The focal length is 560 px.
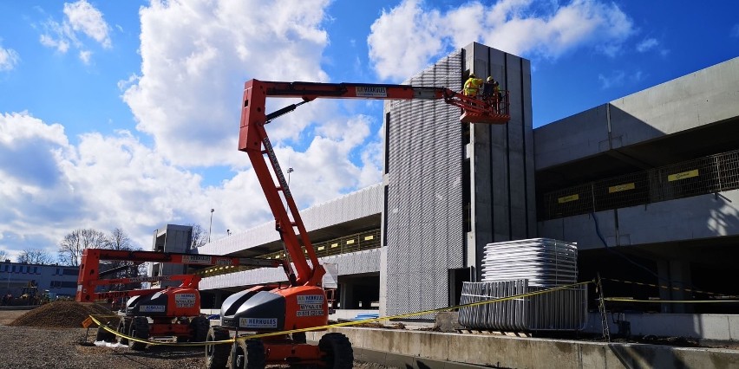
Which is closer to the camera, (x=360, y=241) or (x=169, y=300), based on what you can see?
(x=169, y=300)

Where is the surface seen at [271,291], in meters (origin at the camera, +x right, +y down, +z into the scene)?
(-2.01, 2.21, 11.45)

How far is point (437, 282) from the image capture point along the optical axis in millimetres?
19906

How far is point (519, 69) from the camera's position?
21281 millimetres

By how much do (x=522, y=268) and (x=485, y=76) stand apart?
32.5ft

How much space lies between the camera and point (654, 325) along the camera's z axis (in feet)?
50.8

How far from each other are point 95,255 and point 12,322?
15488 millimetres

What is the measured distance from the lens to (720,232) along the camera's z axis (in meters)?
14.9

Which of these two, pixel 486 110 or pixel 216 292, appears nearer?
pixel 486 110

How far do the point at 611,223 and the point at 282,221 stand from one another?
11080mm

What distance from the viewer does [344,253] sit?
30.0m

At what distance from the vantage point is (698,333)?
566 inches

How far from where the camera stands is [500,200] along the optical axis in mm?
19688

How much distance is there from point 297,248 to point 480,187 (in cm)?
877

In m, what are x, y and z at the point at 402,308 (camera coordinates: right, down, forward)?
(1.23, 4.69, 20.97)

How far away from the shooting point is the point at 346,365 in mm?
10586

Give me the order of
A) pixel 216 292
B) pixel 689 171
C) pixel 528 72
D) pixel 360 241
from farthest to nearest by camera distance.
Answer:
pixel 216 292, pixel 360 241, pixel 528 72, pixel 689 171

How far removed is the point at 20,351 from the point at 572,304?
14576mm

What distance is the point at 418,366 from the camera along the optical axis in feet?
39.8

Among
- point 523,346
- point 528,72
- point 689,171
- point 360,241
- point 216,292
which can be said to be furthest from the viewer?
point 216,292

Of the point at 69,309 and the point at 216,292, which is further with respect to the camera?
the point at 216,292

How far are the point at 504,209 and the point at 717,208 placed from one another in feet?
21.6

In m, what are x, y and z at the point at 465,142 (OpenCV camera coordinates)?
(3.49, -1.53, 20.25)
